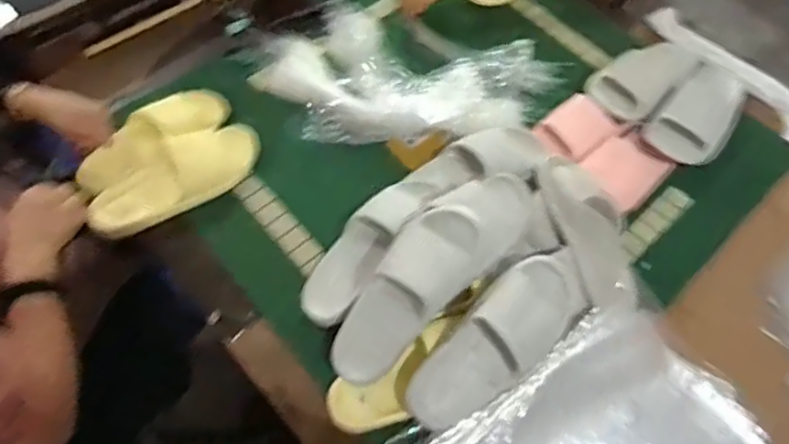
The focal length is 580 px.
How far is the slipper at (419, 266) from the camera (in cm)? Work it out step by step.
Opposite edges: (331, 363), (520, 178)
Physical span across the view ~ 35.9 cm
Span in pixels = sqrt((520 - 331)**2 + (363 - 178)**2) = 264 px
Distance from the camera = focal length * physical span / span in pixels = 580 * 35.9 / 264 = 78.9 cm
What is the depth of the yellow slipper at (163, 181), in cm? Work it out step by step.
Opposite edges: (87, 212), (259, 137)
Physical span across the view ~ 29.8 cm
Span in pixels = sqrt((259 - 87)**2 + (212 - 137)**2) = 188 px
Distance from the camera = focal length * physical span / span in pixels = 580 * 29.8 / 188 = 91.9 cm
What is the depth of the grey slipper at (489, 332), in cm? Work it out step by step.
Opposite edges: (567, 251), (418, 421)
Physical span across the view ~ 29.4 cm
Span in pixels = sqrt((567 - 418)**2 + (421 - 251)**2) = 226 px
Distance from the camera = focal length * physical span / span in pixels = 580 * 29.4 / 226 = 75.5 cm
